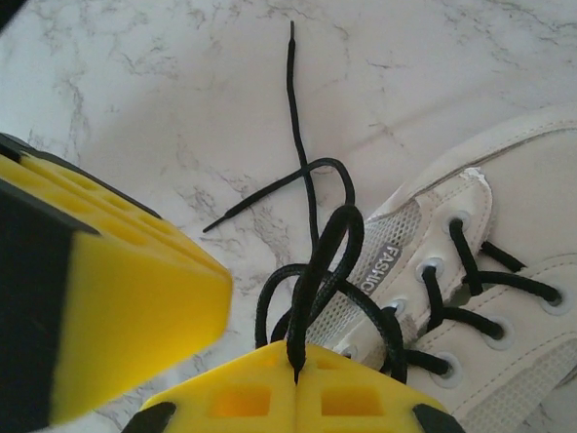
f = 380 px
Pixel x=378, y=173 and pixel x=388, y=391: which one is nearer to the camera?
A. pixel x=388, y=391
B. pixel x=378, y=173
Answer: A
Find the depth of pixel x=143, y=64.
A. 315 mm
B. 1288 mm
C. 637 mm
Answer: A
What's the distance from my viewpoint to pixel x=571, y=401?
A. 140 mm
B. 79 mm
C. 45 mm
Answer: A
